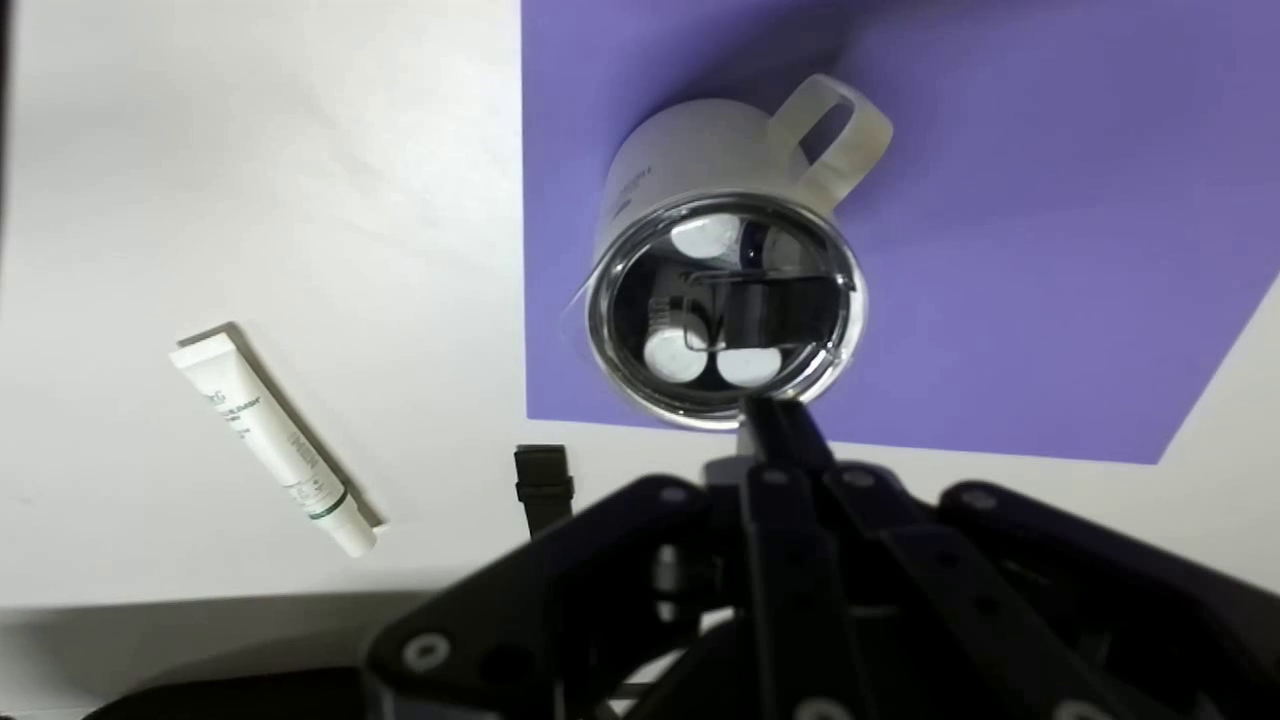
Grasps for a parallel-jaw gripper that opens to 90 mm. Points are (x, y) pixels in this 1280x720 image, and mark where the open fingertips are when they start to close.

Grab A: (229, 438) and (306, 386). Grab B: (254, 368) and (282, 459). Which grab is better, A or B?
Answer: A

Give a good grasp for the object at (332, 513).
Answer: [[251, 470], [342, 423]]

